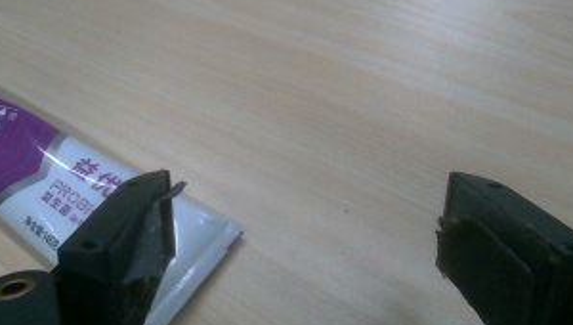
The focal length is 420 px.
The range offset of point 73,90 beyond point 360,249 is 1.9 inches.
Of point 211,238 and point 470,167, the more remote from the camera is point 470,167.
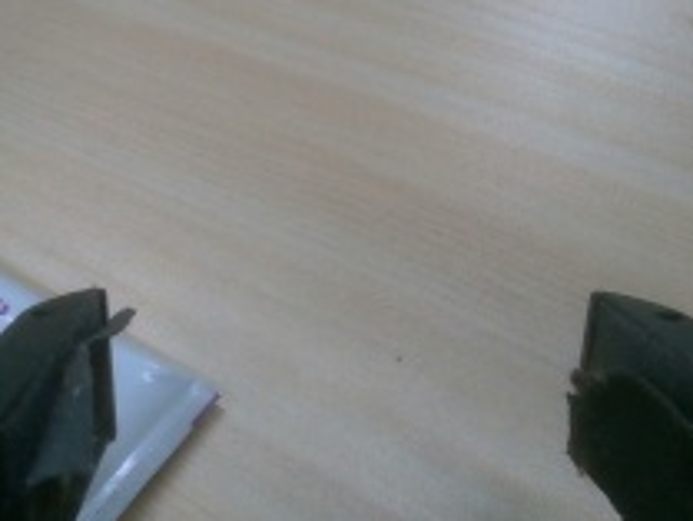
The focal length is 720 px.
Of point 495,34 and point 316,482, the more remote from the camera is point 495,34.
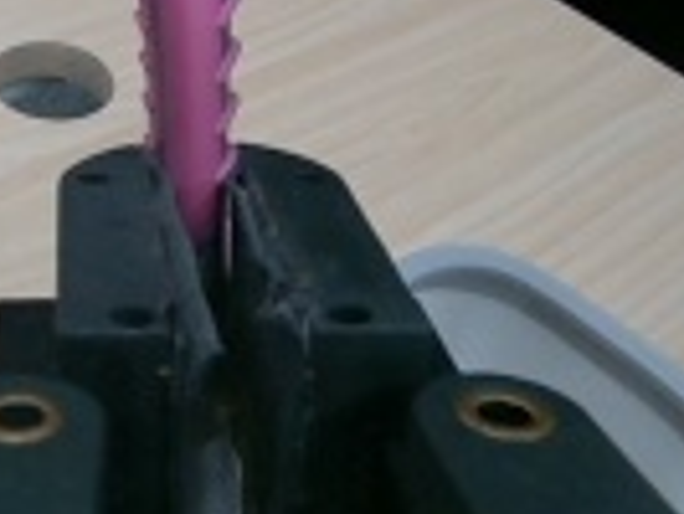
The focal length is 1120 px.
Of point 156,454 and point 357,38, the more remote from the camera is point 357,38.
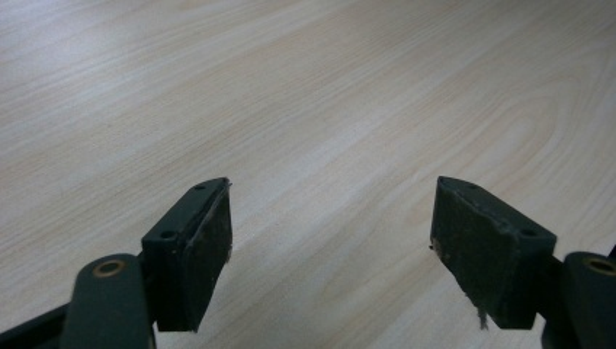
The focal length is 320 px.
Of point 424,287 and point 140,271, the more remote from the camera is point 424,287.
